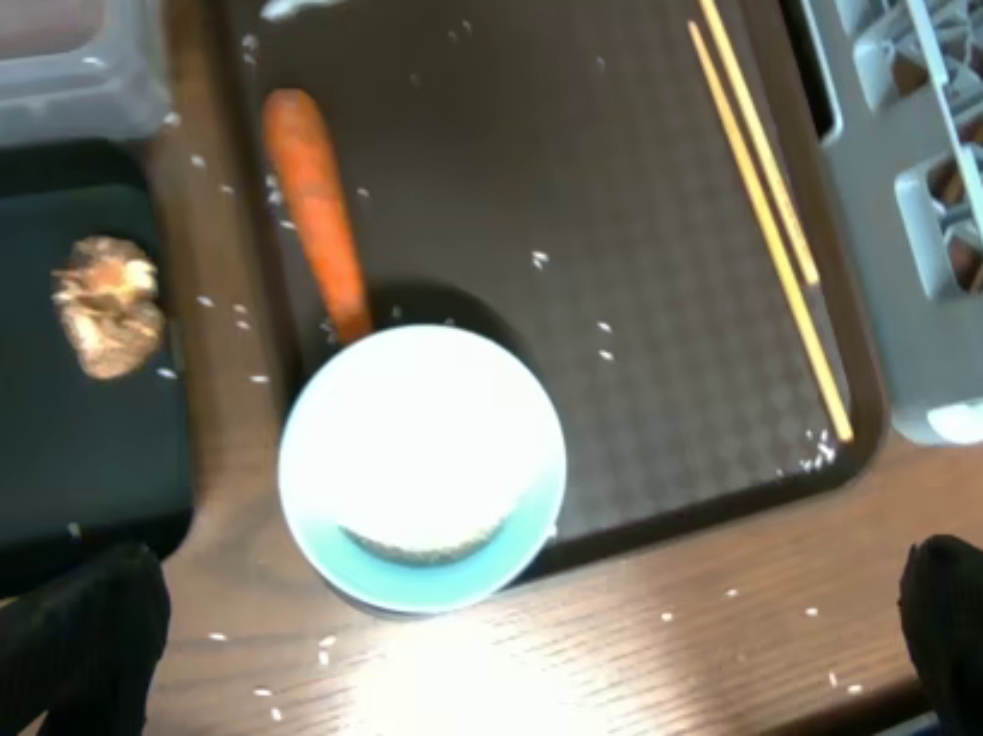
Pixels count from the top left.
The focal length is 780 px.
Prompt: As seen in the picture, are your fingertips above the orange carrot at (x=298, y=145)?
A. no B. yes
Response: A. no

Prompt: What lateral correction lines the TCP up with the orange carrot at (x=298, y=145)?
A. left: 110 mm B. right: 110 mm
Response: A. left: 110 mm

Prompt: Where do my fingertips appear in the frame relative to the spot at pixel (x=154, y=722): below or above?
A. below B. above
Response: B. above

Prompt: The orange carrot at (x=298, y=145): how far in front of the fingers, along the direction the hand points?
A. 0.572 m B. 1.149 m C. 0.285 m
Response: C. 0.285 m

